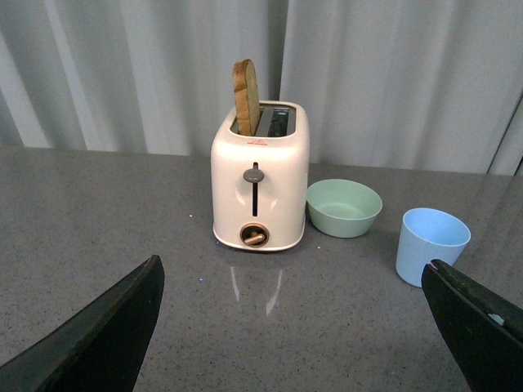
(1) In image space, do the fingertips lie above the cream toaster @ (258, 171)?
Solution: No.
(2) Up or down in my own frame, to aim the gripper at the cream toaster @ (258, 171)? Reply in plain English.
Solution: You'd move down.
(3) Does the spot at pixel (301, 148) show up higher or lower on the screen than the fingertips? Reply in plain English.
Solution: In the photo, the spot at pixel (301, 148) appears higher than the fingertips.
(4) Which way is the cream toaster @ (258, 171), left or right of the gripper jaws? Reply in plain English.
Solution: Going by the photo, left.
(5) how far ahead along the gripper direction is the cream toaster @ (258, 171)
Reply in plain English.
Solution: It's 26.1 cm.
